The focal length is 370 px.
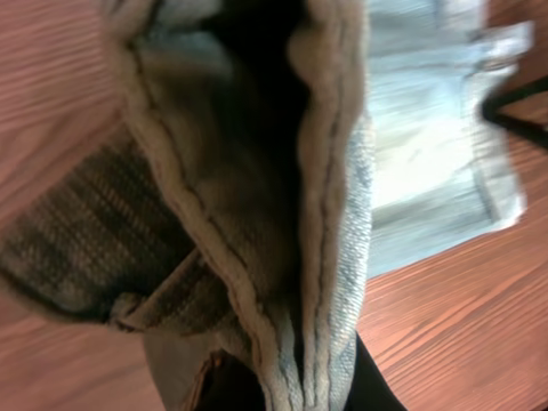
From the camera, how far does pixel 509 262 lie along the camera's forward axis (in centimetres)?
36.5

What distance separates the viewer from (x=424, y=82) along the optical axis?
0.973ft

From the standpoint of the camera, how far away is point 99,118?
265 millimetres

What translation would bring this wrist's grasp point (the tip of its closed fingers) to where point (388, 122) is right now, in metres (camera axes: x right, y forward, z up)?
(0.087, 0.204, 0.102)

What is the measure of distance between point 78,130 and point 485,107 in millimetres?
327

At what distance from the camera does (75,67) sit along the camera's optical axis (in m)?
0.26

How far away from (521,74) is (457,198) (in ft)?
0.41

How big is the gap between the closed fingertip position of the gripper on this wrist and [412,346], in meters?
0.32

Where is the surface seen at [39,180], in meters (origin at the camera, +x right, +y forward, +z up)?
(-0.159, 0.268, 0.017)

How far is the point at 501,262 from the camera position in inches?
14.27

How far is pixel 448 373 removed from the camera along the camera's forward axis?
38.4 centimetres

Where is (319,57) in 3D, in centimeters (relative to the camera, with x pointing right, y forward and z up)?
(0.9, 7.5, 3.0)

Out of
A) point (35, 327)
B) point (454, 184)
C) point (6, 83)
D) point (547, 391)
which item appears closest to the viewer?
point (6, 83)

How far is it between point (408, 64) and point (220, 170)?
263mm

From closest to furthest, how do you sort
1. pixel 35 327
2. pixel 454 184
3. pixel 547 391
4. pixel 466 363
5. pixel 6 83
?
1. pixel 6 83
2. pixel 35 327
3. pixel 454 184
4. pixel 466 363
5. pixel 547 391

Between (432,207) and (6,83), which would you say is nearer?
(6,83)

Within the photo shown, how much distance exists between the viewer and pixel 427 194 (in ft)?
1.07

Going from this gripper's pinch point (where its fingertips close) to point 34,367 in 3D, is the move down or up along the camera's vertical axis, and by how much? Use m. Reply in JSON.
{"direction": "down", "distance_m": 0.089}

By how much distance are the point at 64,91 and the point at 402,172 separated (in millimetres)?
259

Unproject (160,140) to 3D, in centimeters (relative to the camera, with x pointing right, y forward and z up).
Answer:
(-2.2, 7.4, 1.2)

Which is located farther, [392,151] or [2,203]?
[392,151]

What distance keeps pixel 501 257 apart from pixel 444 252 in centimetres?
7.1

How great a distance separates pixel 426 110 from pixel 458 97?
33 millimetres

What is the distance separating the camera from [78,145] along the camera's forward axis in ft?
0.88

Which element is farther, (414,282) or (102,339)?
(414,282)

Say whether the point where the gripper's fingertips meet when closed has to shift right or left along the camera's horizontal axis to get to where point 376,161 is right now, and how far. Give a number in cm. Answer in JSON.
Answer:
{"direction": "right", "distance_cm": 7.8}

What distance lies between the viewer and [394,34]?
0.28 m
